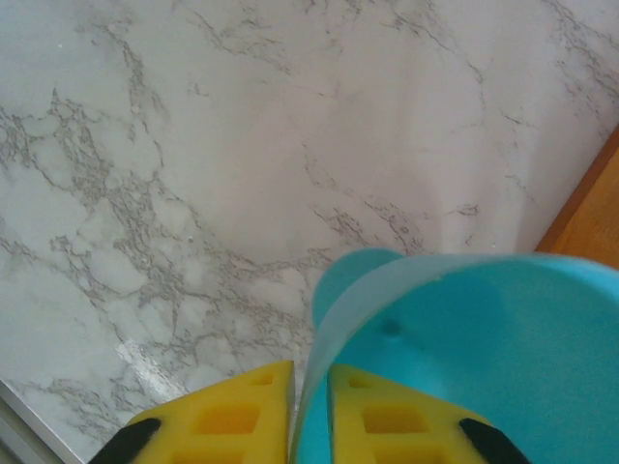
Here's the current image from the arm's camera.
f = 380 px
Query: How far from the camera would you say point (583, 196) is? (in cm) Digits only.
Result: 23.1
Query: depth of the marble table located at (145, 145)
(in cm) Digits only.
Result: 25.2
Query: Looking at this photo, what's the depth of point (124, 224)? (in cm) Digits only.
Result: 24.5
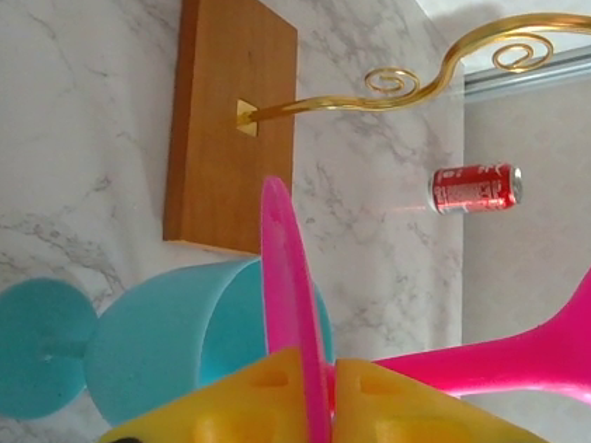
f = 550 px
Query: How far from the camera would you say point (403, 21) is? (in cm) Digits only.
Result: 75.2
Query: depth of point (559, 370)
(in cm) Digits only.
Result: 10.0
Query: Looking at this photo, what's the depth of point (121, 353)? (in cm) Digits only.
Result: 20.3
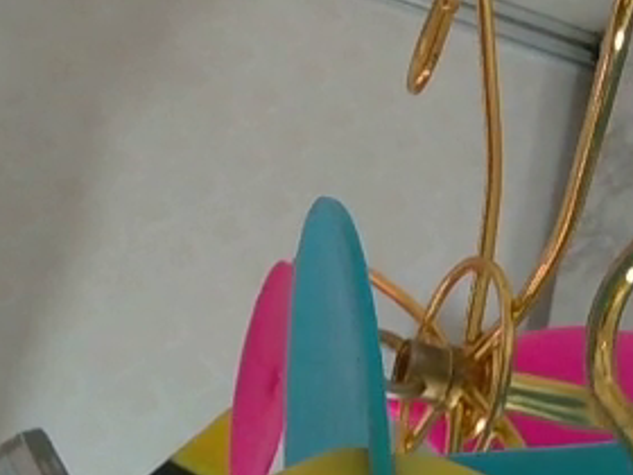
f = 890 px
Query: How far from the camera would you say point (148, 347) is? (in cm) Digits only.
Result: 82.3
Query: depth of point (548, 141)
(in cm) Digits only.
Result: 93.0
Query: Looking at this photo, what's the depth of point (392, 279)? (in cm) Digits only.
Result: 88.4
